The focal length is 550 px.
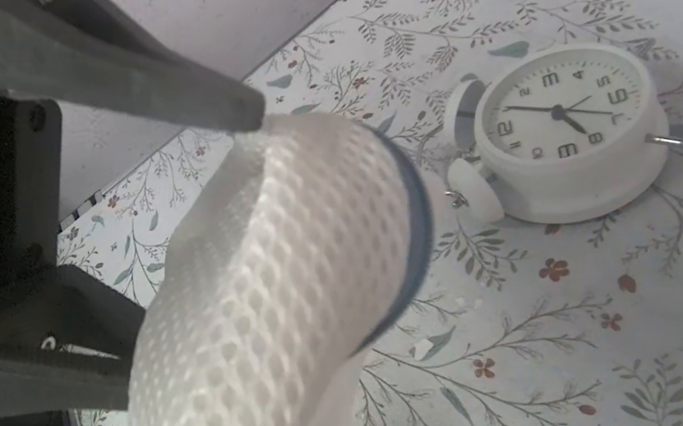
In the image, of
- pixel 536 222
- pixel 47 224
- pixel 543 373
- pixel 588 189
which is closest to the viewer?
pixel 47 224

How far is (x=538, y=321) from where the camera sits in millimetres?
410

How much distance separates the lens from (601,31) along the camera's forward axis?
21.20 inches

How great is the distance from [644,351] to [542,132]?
0.482 feet

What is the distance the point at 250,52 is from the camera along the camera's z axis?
0.76 meters

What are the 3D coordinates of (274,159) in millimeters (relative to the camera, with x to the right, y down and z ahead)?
(-13, -9, 101)

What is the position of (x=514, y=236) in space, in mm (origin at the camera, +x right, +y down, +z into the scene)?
(117, 19, 452)

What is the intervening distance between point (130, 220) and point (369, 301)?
1.840ft

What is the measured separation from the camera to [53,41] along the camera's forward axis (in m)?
0.10

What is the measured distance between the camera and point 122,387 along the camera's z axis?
120 millimetres

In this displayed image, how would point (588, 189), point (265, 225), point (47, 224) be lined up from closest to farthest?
1. point (265, 225)
2. point (47, 224)
3. point (588, 189)

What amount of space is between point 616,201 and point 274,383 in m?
0.39

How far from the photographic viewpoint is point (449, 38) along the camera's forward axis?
1.956ft

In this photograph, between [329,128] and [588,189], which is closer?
[329,128]

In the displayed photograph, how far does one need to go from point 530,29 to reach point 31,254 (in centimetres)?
51.0

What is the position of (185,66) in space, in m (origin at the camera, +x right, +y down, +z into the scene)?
(-0.033, -0.028, 0.113)

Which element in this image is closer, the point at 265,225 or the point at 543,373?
the point at 265,225

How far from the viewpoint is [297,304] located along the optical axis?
88 millimetres

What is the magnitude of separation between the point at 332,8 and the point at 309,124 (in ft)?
2.03

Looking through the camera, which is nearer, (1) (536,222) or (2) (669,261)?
(2) (669,261)

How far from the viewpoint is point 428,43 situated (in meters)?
0.60

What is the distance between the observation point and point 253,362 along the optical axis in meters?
0.08

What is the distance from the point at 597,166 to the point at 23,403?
0.38m
